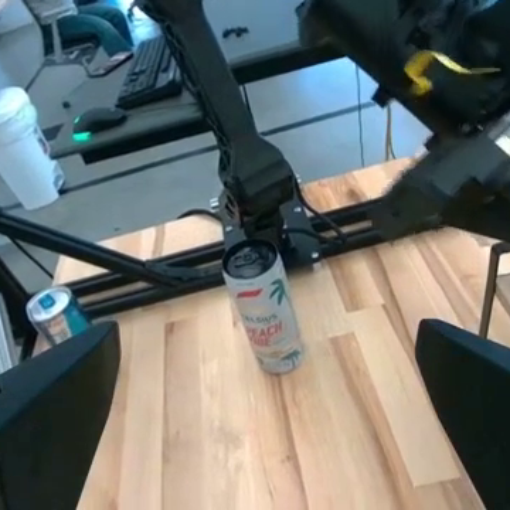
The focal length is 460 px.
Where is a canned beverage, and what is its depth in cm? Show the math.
Position in the image: (251, 262)
Edges: (242, 314), (289, 298)
Size in the image = √((289 - 242)² + (314 - 298)²) = 50 px
Actual size ≈ 4.8 cm
Distance from the camera = focal length · actual size / size in the image = 460 · 4.8 / 50 = 44.2 cm
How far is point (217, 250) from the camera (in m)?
0.669
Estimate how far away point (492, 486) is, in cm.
8.1
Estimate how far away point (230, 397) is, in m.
0.507
